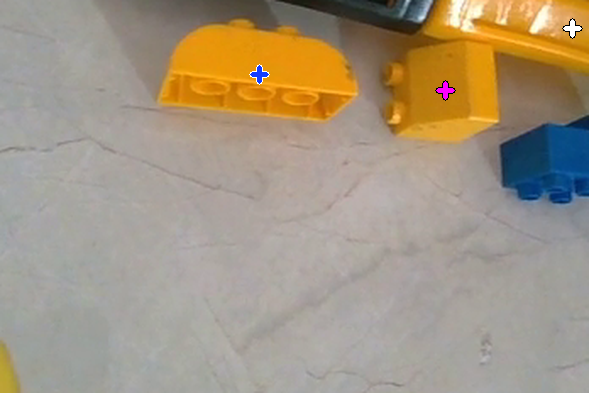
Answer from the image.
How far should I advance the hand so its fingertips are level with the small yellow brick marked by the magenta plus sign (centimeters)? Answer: Around 16.0 cm to go.
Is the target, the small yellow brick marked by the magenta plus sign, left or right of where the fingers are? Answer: From what I can see, right.
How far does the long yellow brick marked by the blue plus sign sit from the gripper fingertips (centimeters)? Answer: The long yellow brick marked by the blue plus sign is 13.4 cm away.
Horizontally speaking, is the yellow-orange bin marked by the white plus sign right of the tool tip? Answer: yes
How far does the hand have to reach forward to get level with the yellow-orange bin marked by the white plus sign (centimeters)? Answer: The yellow-orange bin marked by the white plus sign is 18.3 cm ahead.
